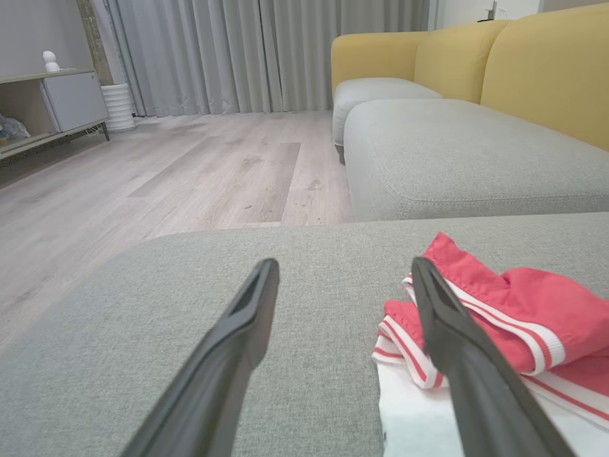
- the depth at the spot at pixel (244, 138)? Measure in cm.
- 243.6 centimetres
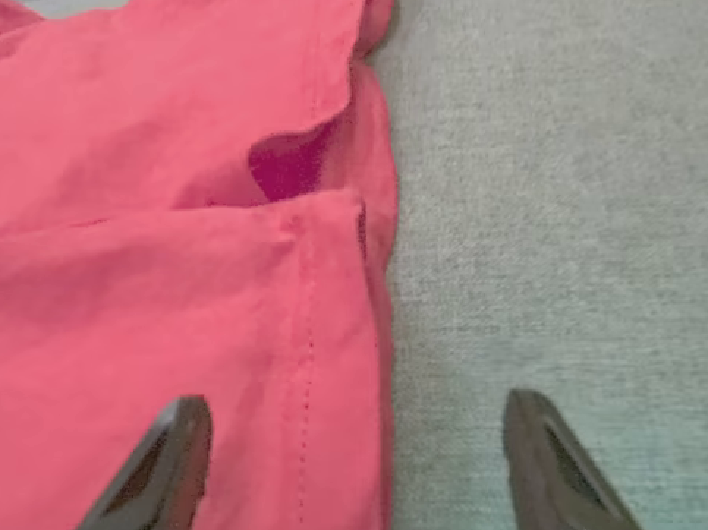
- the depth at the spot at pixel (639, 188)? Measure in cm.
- 16.6 centimetres
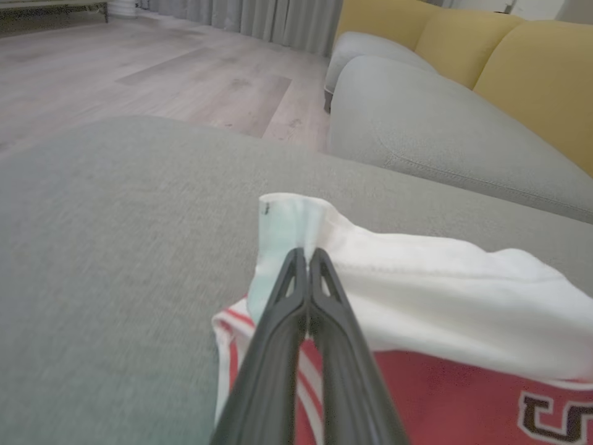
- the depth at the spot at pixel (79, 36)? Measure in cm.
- 181.4 centimetres
